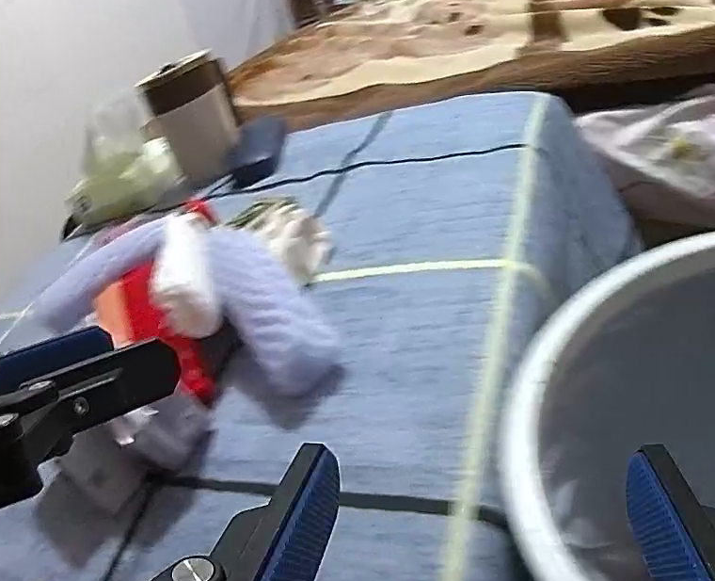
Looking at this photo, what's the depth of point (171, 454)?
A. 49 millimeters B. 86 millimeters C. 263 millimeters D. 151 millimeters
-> C.
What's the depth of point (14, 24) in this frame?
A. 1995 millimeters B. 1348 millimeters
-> B.
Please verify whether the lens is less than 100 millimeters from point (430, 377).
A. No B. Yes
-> A.
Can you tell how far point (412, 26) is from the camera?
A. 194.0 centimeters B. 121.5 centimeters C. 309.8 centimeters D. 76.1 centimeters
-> B.
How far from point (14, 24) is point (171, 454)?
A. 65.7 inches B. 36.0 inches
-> A.
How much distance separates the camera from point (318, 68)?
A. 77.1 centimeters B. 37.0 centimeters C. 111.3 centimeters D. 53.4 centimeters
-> C.
